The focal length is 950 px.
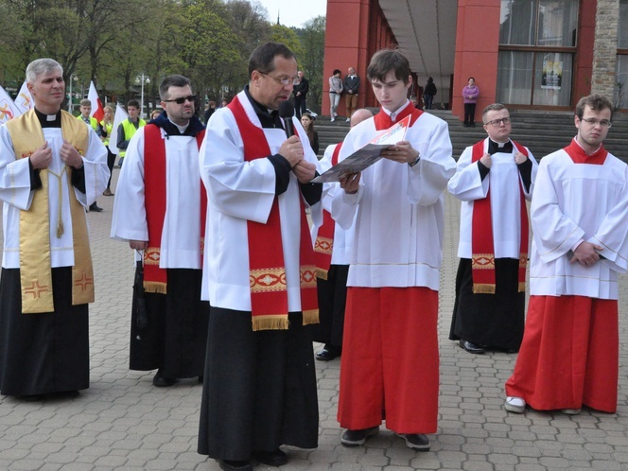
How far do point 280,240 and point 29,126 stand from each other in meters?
2.30

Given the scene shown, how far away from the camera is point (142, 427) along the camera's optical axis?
559 centimetres

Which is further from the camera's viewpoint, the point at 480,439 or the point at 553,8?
the point at 553,8

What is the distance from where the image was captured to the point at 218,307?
4.75 meters

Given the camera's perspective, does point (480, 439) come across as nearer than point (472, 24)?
Yes

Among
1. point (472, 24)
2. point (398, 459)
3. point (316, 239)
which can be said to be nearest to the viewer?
point (398, 459)

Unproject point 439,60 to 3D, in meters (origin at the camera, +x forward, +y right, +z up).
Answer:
(53.91, 7.12, 9.97)

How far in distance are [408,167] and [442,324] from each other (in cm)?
402

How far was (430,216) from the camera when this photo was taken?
16.9 feet

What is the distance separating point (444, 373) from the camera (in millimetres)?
7071

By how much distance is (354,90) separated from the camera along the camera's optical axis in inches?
1177

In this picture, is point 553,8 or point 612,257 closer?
point 612,257

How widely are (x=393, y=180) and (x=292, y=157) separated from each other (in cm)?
73

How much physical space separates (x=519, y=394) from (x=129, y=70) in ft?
181

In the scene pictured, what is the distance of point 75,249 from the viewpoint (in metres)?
6.21

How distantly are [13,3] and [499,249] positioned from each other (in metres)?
45.4

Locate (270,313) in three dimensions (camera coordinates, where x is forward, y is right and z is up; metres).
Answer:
(4.69, -0.21, -0.39)

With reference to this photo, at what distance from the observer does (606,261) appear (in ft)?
19.4

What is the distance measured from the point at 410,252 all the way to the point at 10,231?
2.71 metres

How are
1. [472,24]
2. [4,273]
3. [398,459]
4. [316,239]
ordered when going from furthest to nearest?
[472,24] → [316,239] → [4,273] → [398,459]

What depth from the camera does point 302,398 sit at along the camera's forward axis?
4844 millimetres

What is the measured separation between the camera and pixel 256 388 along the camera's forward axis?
189 inches

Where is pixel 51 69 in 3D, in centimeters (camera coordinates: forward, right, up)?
(603, -167, 106)
